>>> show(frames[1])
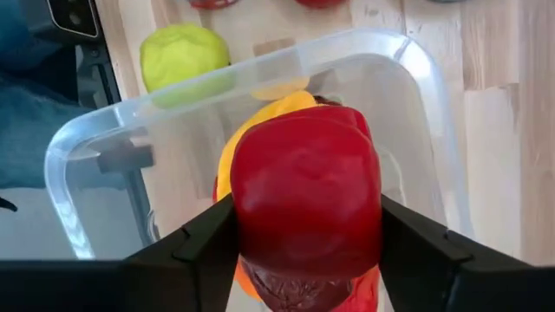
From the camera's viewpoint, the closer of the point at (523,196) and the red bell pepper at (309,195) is the red bell pepper at (309,195).
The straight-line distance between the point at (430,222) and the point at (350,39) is 0.074 meters.
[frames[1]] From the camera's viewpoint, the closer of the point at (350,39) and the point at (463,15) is the point at (350,39).
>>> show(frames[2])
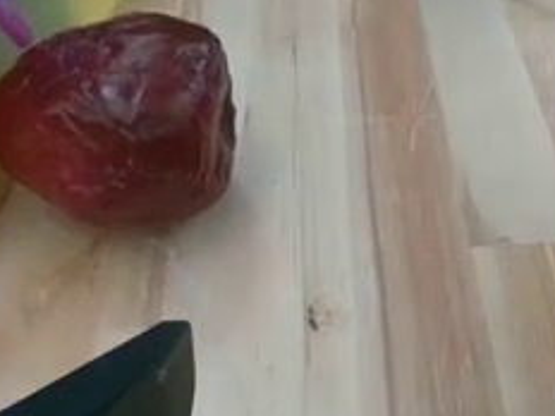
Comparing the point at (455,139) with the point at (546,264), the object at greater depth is the point at (455,139).
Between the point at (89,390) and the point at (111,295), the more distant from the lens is the point at (111,295).
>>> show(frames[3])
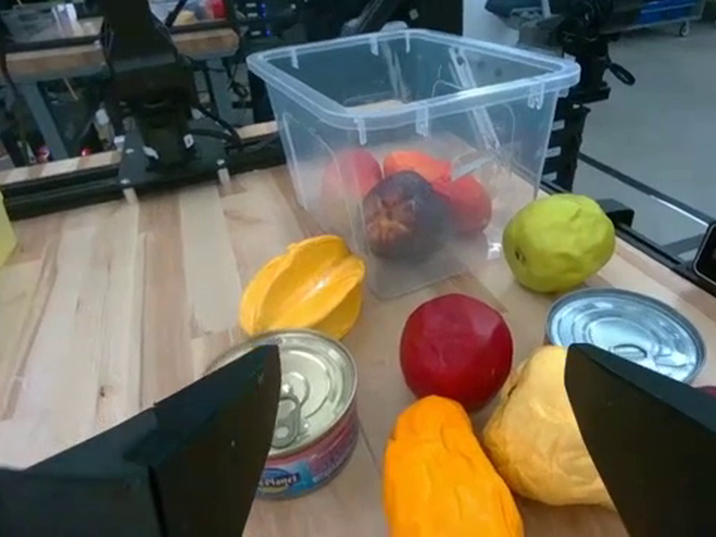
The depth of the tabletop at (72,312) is 0.403 meters.
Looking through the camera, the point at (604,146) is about 2.698 meters away.
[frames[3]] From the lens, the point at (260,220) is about 0.504 meters away.
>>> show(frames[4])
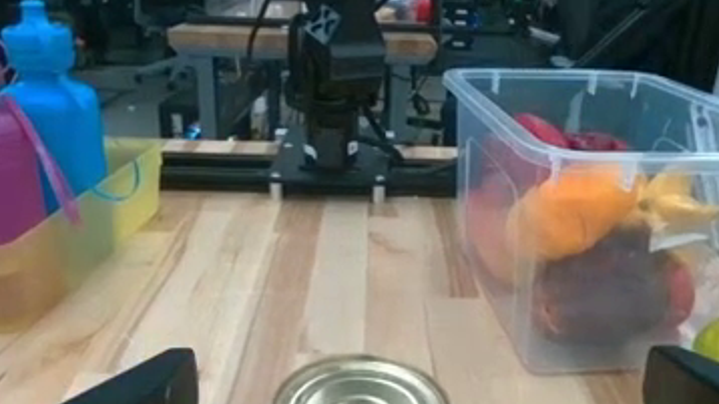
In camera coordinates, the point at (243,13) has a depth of 2.302 meters.
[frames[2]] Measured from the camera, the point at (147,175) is 0.267 meters away.
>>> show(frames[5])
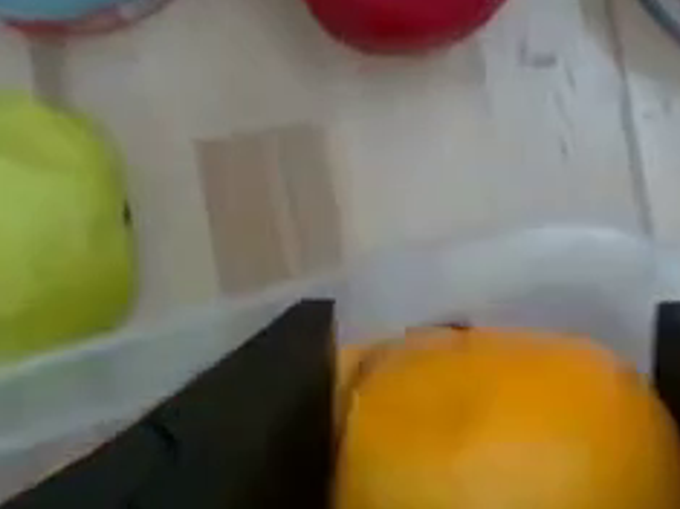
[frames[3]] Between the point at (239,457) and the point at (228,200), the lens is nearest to the point at (239,457).
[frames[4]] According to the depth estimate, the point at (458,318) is 0.471 meters from the camera.
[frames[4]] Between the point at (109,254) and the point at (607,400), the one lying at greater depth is the point at (109,254).
